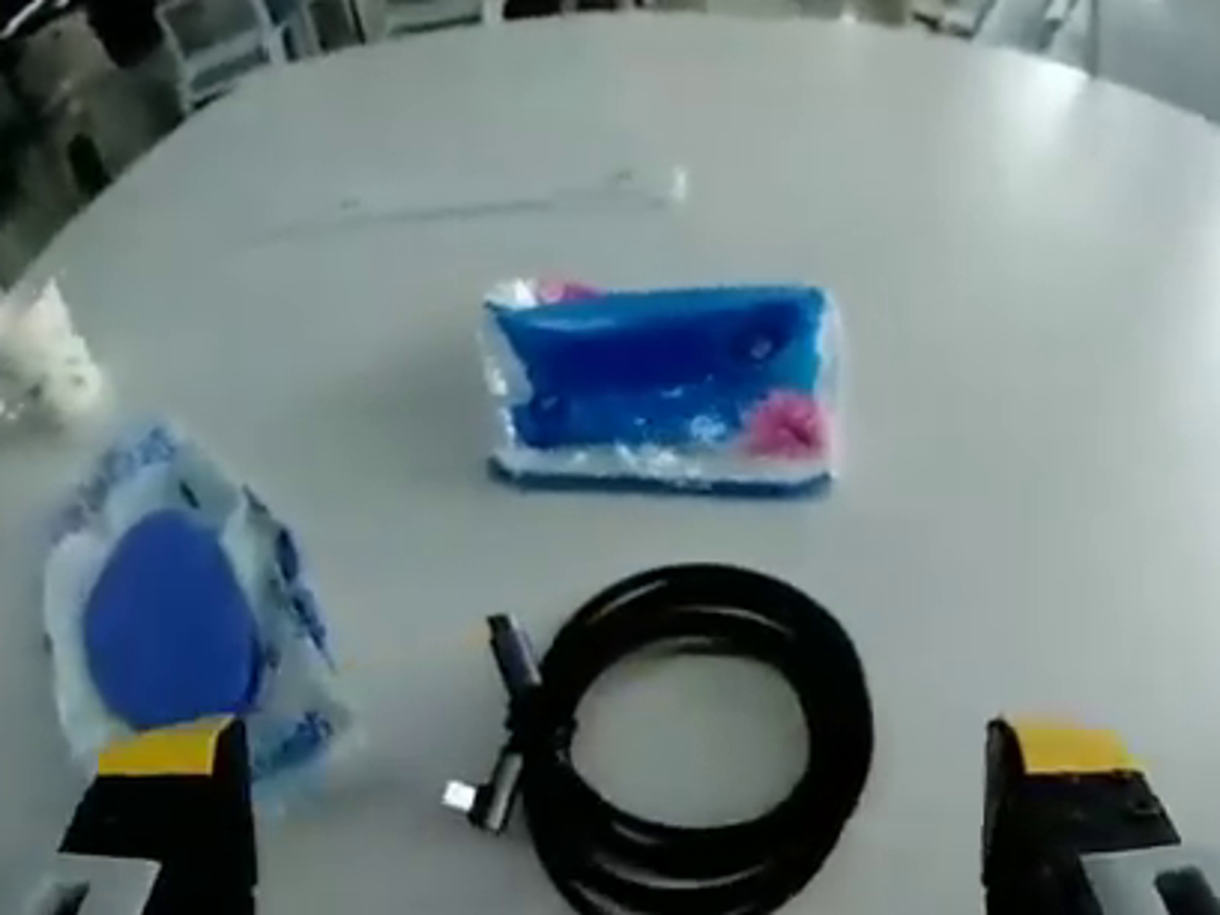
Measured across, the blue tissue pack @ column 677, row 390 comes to 7.3 cm.
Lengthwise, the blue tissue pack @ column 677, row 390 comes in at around 13.6 cm.
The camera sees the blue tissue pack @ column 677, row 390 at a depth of 24.6 cm.
